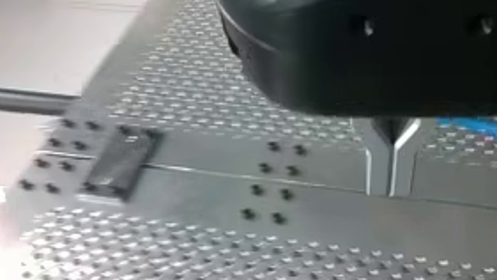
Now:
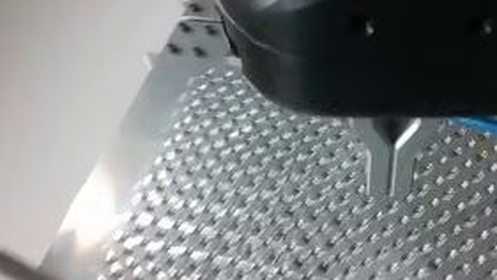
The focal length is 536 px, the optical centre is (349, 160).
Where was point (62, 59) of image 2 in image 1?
out of view
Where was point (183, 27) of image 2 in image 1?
[38, 162]
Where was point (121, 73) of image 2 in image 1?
[13, 176]
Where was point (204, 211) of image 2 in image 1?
out of view
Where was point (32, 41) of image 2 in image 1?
out of view
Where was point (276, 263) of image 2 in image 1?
out of view
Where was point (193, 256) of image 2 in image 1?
out of view
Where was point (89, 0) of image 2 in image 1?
out of view
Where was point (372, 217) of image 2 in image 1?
out of view
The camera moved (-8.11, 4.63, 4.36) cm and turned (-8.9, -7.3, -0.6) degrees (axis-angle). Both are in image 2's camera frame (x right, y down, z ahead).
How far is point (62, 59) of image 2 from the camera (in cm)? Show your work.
In image 1: out of view, so can't triangulate
Depth ~ 166.9 cm
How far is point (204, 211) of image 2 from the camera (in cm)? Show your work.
In image 1: out of view, so can't triangulate
Depth ~ 44.6 cm
